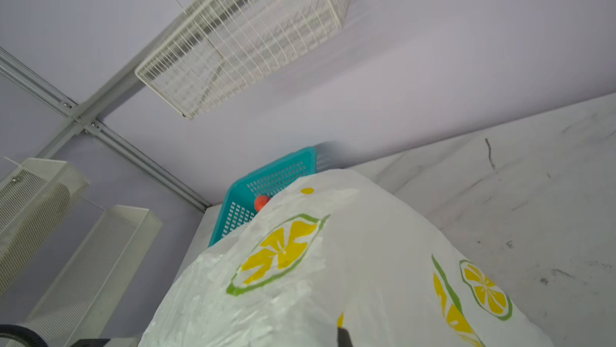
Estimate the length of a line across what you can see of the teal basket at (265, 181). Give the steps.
Physical size ≈ 27.5 cm
Edges: (217, 220), (315, 148)
Apparent size = √((315 - 217)² + (220 - 148)²) = 122 px
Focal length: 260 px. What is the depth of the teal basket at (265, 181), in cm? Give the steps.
Depth = focal length × physical size / apparent size = 260 × 27.5 / 122 = 58.6 cm
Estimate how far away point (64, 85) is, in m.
0.593
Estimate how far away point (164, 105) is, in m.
0.599
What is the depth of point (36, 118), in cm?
59.0
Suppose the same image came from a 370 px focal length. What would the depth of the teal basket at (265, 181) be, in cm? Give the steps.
Depth = focal length × physical size / apparent size = 370 × 27.5 / 122 = 83.4 cm
